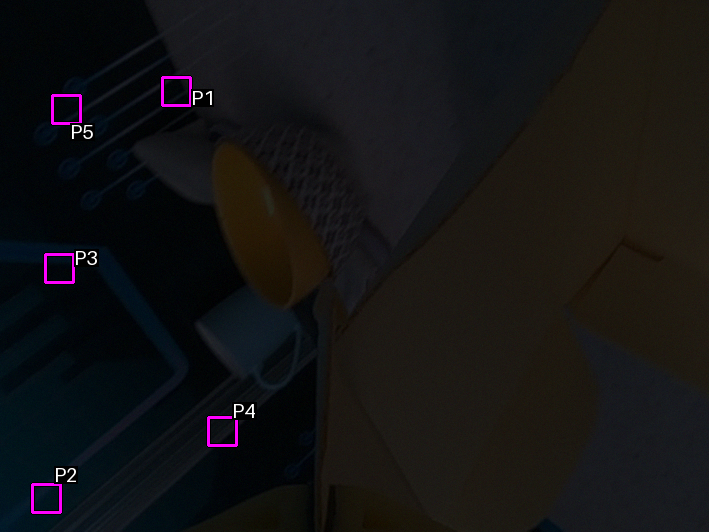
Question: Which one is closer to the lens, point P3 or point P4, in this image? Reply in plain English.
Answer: Point P3, it seems.

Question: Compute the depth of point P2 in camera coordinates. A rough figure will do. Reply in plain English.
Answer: Point P2 sits about 68 cm away.

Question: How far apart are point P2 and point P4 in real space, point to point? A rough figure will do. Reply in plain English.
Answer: Roughly 21 cm.

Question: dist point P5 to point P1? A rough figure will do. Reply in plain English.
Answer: About 10 cm apart.

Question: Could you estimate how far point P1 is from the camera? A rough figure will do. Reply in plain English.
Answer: Approximately 56 cm.

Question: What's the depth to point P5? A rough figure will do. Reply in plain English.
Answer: 50 cm, roughly.

